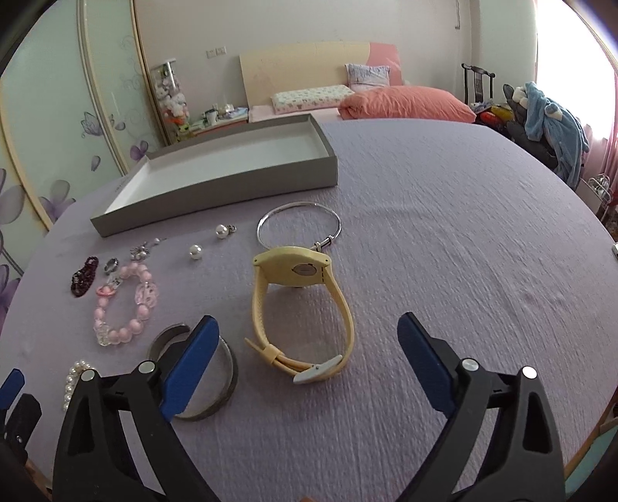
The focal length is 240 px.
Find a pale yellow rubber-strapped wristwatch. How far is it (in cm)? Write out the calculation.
Pixel: (290, 265)
Edges: (252, 310), (352, 321)
Apparent size = sqrt((352 - 252)^2 + (321 - 310)^2) = 101 px
Real size ≈ 5.3 cm
Distance from the camera = focal length * real size / apparent size = 240 * 5.3 / 101 = 12.6 cm
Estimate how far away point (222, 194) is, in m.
0.227
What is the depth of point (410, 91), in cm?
97.9
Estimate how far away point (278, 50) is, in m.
1.492
